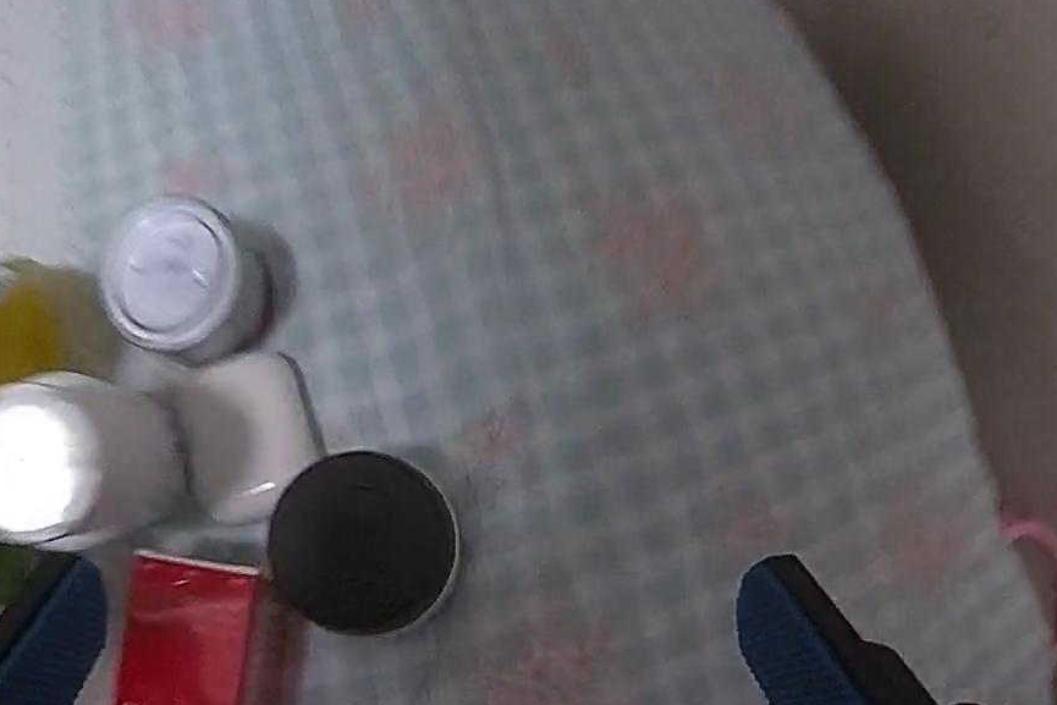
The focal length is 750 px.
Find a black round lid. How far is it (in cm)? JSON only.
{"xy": [364, 532], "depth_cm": 21.0}
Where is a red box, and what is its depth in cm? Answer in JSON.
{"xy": [202, 703], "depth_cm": 18.4}
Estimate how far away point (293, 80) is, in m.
0.290
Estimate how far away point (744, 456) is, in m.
0.238
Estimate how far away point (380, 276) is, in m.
0.262
